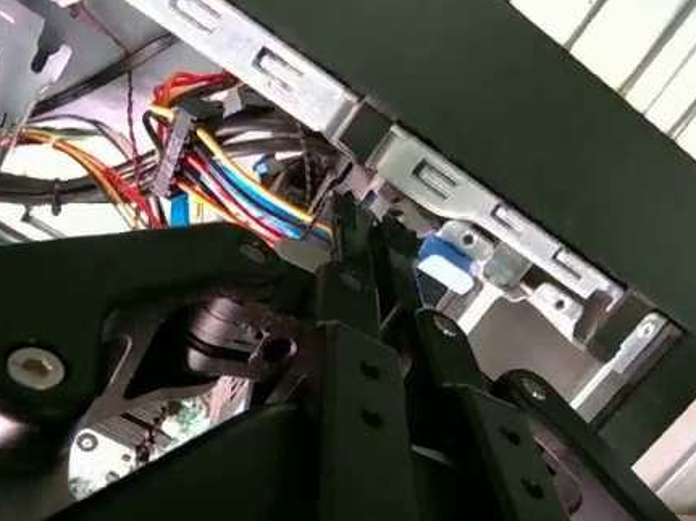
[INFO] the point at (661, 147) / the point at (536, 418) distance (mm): 87
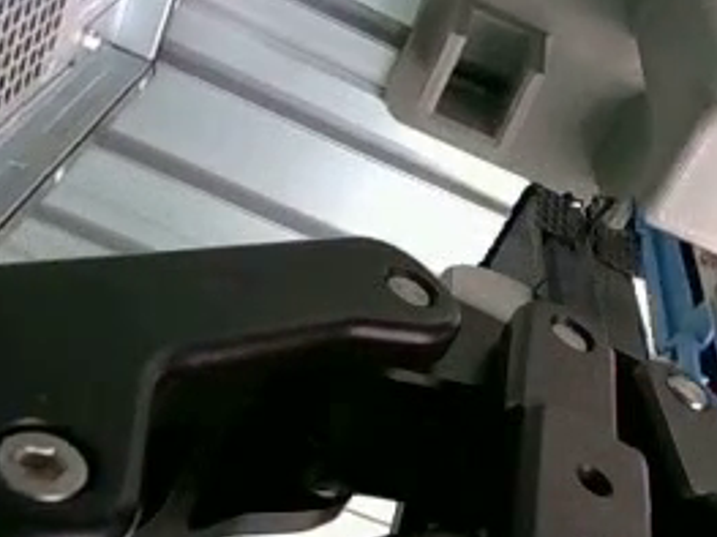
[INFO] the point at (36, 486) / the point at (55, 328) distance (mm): 18
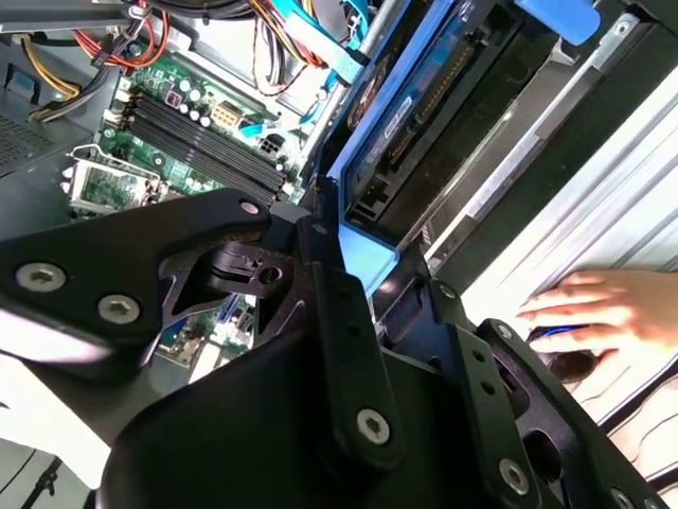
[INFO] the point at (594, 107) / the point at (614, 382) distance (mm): 478
